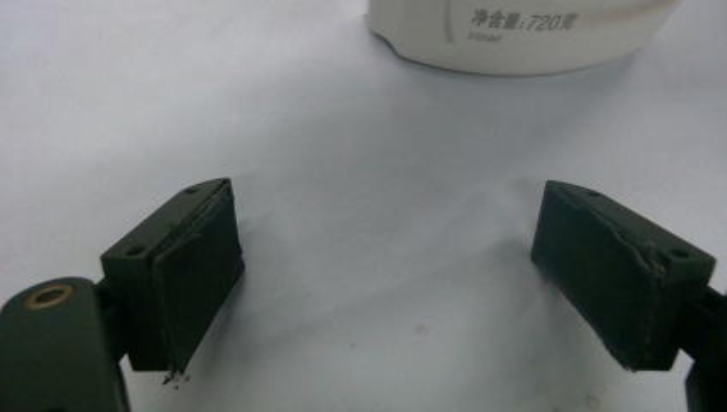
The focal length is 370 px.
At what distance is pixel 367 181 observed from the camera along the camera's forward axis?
11.3 centimetres

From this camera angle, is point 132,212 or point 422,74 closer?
point 132,212

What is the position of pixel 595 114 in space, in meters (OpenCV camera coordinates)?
(0.077, -0.031, 0.123)

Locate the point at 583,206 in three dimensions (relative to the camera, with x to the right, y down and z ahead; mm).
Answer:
(44, 0, 73)

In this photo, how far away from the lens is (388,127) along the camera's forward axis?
120mm

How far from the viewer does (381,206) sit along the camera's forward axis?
0.358ft

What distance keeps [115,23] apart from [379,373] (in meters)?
0.156

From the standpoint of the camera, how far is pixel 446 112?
123 mm

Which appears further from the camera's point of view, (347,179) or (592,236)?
(347,179)

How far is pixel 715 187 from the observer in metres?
0.111

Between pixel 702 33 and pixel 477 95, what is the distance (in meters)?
0.092

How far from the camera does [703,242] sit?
104mm

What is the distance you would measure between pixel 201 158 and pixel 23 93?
2.80 inches

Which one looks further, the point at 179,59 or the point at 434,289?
the point at 179,59

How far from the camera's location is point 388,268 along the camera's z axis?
0.102 meters

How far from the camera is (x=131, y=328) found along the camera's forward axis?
0.207ft

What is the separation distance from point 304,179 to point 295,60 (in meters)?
0.048

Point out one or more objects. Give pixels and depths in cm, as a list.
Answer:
- blue-pump bottle (515, 33): 10.9 cm
